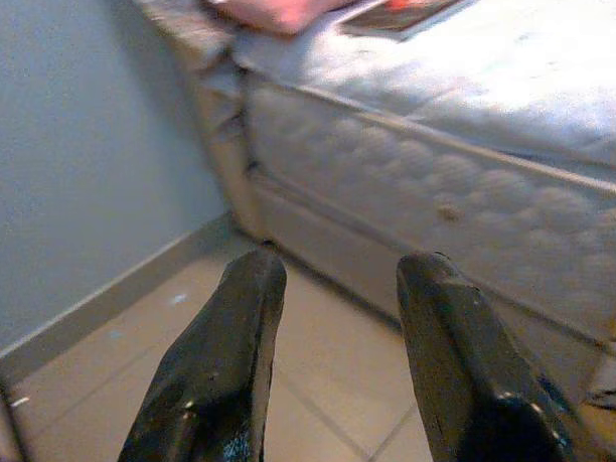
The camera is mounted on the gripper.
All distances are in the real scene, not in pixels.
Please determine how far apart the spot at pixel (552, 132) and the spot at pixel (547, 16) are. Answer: 23 centimeters.
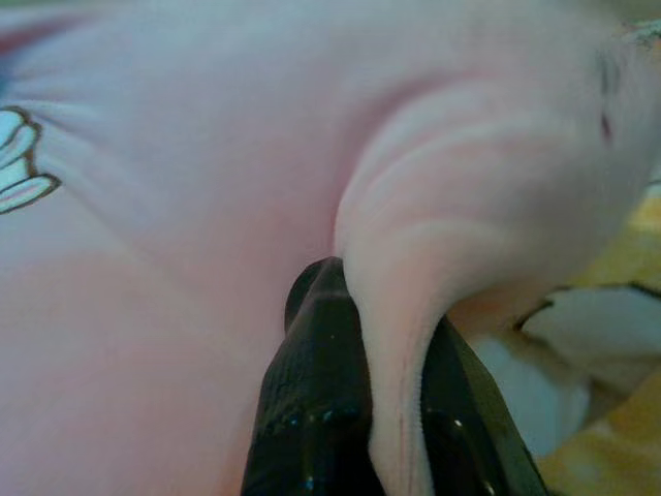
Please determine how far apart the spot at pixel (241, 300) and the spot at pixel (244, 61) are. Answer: 6 centimeters.
